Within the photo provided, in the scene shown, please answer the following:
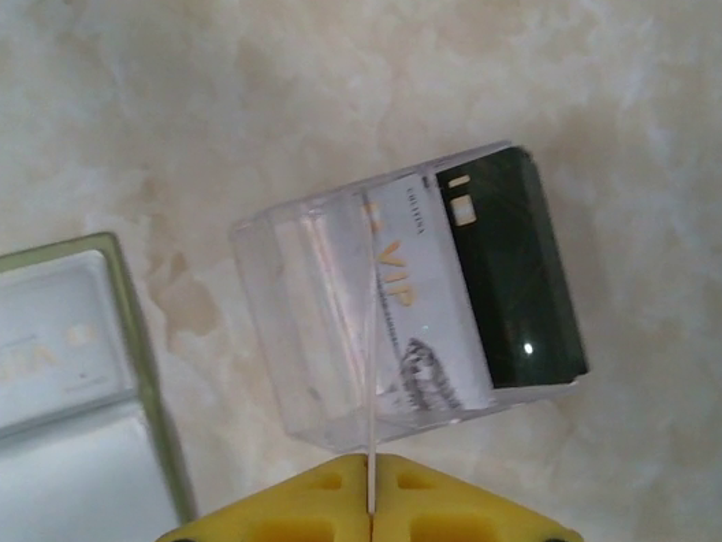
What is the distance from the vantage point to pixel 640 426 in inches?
11.19

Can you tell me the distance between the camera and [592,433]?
280 millimetres

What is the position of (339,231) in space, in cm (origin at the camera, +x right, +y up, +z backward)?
(-0.9, 1.7, -23.5)

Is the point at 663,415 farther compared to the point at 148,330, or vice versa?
the point at 663,415

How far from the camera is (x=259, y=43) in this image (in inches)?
10.13

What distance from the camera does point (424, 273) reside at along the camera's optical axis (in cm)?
21.3

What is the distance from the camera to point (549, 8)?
0.919 feet

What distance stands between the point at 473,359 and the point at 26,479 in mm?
198

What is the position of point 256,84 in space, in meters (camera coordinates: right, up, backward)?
(-0.050, 0.089, -0.257)

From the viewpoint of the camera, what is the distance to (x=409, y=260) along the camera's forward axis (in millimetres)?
216

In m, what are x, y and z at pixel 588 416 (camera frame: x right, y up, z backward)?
(0.120, -0.077, -0.280)

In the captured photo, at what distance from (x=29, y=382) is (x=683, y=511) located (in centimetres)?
33.4

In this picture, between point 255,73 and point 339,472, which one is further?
point 255,73

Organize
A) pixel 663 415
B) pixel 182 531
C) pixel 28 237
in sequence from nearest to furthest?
pixel 182 531
pixel 28 237
pixel 663 415

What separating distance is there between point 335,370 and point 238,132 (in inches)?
4.81

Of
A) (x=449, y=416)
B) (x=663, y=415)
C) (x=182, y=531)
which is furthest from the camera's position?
(x=663, y=415)

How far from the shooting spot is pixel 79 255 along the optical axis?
240 millimetres

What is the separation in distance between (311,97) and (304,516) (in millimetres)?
224

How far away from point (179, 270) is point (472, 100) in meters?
0.166

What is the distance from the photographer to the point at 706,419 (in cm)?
29.0

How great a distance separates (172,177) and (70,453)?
5.15 inches

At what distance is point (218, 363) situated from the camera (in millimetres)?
252
